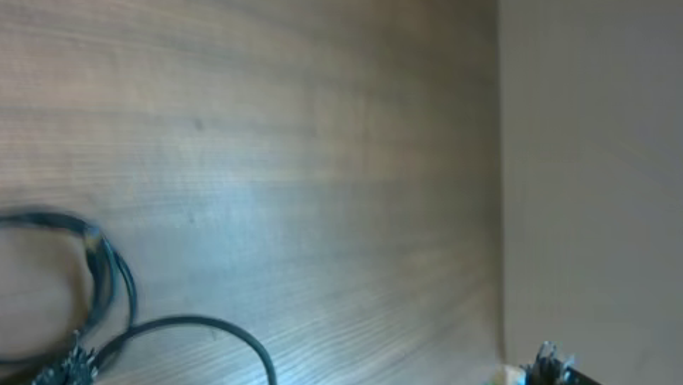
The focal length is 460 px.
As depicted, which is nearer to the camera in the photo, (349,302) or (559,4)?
(349,302)

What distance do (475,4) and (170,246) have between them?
2.328 feet

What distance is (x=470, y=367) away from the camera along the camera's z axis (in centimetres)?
80.8

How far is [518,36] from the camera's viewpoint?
35.69 inches

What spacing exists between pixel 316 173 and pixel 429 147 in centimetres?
25.8

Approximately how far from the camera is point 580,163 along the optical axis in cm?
84.8

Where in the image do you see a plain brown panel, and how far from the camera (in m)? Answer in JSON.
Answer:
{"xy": [632, 169], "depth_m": 0.801}

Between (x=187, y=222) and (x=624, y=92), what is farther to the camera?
(x=624, y=92)

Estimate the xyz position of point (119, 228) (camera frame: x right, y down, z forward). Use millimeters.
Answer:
(-159, 26, 317)

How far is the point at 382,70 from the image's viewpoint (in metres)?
0.593

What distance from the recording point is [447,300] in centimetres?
73.2

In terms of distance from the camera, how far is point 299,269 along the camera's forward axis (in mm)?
465

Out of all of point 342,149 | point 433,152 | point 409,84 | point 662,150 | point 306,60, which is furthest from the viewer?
point 662,150

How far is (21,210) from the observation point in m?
0.268

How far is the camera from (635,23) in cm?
79.1

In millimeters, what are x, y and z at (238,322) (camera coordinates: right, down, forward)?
(-93, 116, 401)

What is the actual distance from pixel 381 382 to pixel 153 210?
387 mm

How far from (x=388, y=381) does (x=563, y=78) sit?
2.055ft
